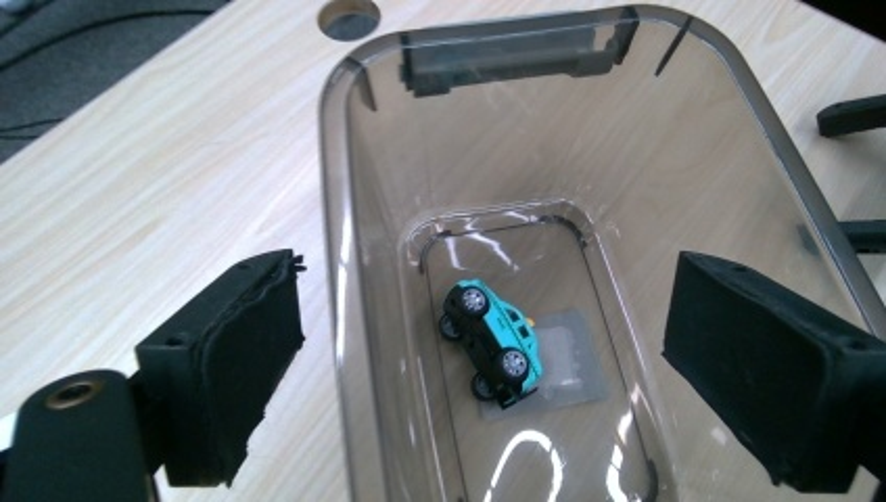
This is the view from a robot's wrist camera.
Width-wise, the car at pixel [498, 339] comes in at 0.037 m.
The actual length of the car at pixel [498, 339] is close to 0.067 m.
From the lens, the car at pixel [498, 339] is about 0.222 m away.
